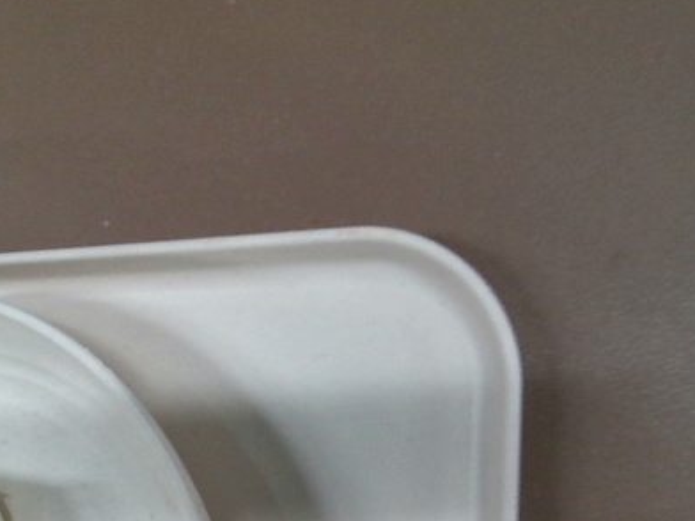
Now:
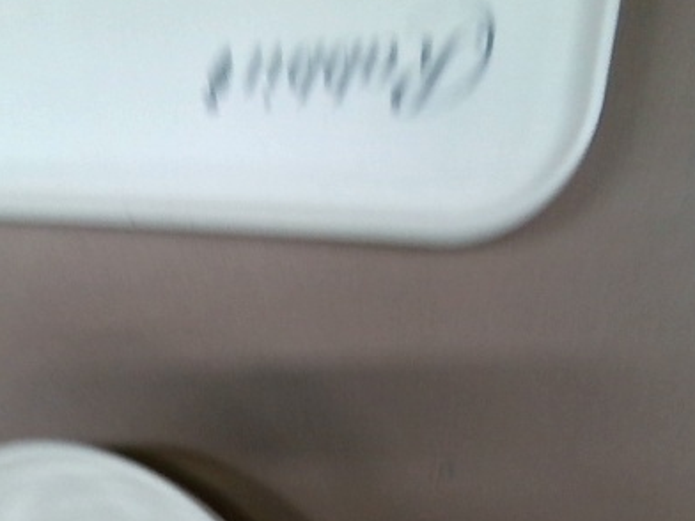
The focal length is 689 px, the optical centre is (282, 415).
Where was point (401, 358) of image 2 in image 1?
out of view
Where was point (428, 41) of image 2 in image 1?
out of view
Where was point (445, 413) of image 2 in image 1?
out of view
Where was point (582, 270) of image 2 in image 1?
out of view
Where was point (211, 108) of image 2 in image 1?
out of view
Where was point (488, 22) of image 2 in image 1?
out of view
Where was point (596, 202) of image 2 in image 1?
out of view
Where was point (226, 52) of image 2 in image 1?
out of view
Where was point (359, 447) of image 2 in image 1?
out of view
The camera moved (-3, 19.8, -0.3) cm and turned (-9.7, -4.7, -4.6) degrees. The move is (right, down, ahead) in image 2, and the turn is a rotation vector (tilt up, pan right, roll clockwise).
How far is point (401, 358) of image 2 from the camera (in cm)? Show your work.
Match in image 1: out of view, so can't triangulate
Depth by eye ≈ 20.3 cm
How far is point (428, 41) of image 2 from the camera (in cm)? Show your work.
Match in image 1: out of view, so can't triangulate
Depth by eye ≈ 18.3 cm
